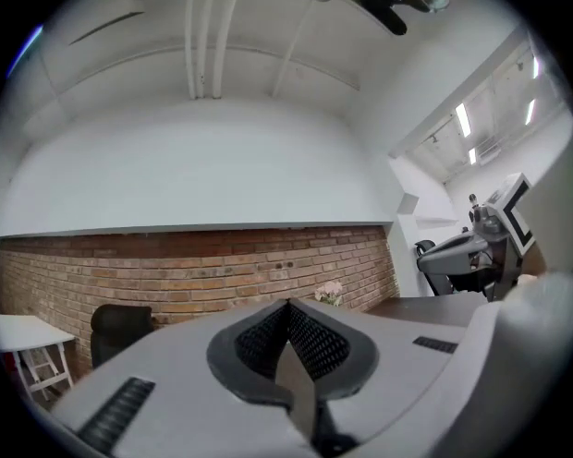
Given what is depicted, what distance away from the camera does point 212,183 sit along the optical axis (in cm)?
72.4

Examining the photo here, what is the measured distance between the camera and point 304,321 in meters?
0.08

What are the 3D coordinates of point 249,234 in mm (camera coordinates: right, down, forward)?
(-230, 32, 838)

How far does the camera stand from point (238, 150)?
865mm

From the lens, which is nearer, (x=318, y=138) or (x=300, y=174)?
(x=300, y=174)

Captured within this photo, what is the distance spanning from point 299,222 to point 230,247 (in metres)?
0.43

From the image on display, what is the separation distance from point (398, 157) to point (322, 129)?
3.434 feet

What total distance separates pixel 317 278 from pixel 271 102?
1832 mm

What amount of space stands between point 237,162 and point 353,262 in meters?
1.11

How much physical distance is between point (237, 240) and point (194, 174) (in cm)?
47.9

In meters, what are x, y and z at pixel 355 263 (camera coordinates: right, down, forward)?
(0.542, 0.275, 1.017)

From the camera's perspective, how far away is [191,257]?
685mm

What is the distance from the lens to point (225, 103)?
3.361 feet

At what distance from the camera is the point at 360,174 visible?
1256 mm

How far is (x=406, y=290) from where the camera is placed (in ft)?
3.28

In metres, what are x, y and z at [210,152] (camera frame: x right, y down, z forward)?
(-0.505, -0.503, 0.786)

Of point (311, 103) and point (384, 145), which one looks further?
point (311, 103)

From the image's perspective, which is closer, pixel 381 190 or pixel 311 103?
pixel 381 190

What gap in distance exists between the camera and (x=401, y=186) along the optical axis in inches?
41.60

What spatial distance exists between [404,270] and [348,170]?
42.77 inches

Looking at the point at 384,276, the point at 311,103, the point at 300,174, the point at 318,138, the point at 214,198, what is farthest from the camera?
the point at 311,103

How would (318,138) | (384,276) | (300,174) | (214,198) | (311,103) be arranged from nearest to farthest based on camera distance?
(214,198), (300,174), (384,276), (318,138), (311,103)

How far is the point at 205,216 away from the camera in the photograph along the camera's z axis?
0.65 metres
